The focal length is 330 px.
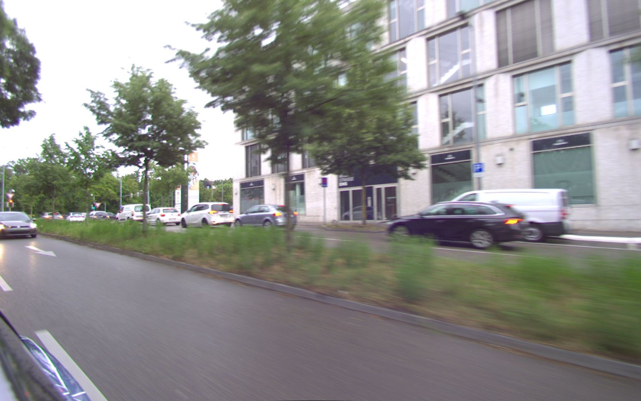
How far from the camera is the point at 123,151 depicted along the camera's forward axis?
12794mm

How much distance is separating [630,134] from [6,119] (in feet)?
97.3

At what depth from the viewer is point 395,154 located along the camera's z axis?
1724 cm

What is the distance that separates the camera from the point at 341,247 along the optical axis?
7.41 m

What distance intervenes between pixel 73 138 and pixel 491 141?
23.7m

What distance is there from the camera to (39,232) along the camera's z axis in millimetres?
21189

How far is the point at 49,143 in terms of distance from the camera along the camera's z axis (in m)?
25.3

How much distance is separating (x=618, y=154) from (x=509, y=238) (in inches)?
430

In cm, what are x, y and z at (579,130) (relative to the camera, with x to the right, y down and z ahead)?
(1317, -335, 1663)

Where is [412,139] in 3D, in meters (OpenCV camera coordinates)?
(4.83, -2.89, 16.64)

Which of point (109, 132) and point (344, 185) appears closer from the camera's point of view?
point (109, 132)

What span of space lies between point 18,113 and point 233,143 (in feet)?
72.2

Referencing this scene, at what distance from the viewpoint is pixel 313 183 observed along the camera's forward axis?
2855 cm

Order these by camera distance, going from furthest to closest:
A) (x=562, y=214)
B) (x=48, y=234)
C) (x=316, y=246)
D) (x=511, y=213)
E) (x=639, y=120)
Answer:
1. (x=48, y=234)
2. (x=639, y=120)
3. (x=562, y=214)
4. (x=511, y=213)
5. (x=316, y=246)

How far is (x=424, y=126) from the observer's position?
72.3 ft

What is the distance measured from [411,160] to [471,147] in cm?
628

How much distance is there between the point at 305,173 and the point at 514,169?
631 inches

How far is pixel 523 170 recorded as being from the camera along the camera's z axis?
59.7ft

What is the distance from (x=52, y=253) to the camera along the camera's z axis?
37.7 ft

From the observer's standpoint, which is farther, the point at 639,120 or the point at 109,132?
the point at 639,120

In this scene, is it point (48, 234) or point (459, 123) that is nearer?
point (48, 234)

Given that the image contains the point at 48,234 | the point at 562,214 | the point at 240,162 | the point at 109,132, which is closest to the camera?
the point at 562,214

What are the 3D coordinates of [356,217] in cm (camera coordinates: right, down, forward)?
(354, 155, 2903)
